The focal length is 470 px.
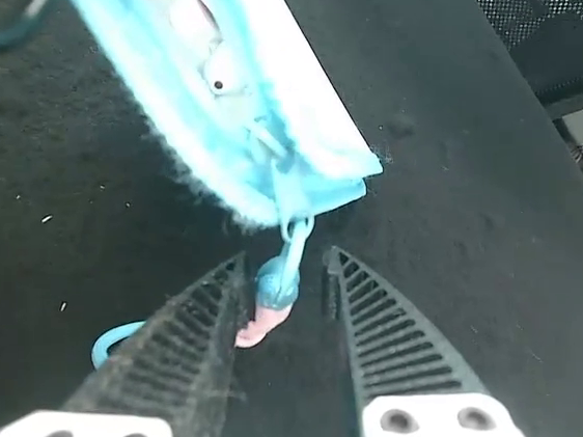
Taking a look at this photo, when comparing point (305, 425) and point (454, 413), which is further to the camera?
point (305, 425)

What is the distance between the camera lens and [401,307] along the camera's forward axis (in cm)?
11.0

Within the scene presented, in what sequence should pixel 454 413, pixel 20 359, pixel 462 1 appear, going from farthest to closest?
pixel 462 1
pixel 20 359
pixel 454 413

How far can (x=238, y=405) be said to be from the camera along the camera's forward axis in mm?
228

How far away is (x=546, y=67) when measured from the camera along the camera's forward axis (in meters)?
0.534

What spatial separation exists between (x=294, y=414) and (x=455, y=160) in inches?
8.67

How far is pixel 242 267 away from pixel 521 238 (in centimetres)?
29.4

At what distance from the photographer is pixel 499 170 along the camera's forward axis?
1.220ft

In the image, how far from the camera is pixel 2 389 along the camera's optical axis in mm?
190

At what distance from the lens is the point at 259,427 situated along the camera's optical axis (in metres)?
0.229

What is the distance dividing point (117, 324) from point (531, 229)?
1.006 feet

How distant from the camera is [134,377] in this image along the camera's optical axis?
9.1 cm

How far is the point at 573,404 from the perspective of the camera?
0.324 metres

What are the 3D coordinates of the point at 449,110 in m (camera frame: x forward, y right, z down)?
(0.370, 0.125, -0.085)

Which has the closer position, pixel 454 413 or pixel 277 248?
pixel 454 413

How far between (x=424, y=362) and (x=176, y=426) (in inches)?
1.89

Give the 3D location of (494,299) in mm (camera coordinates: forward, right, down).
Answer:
(323, 139, 55)

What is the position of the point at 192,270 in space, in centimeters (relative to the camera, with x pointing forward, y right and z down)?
(23.7, -5.0, 2.6)

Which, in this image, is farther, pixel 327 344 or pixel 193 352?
pixel 327 344

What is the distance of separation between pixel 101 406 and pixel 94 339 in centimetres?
13.8

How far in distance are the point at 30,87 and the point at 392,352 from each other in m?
0.220

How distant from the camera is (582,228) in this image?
0.394 metres

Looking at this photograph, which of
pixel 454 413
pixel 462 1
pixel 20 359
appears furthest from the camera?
pixel 462 1
